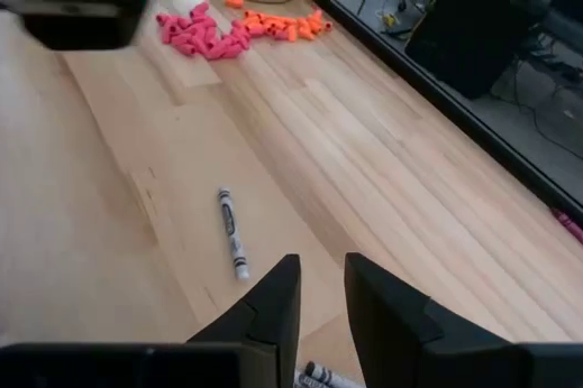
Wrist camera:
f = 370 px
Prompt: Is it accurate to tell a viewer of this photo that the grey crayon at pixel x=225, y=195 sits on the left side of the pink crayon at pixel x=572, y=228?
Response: Yes

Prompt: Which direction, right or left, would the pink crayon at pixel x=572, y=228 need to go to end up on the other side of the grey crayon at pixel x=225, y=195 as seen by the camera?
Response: Left

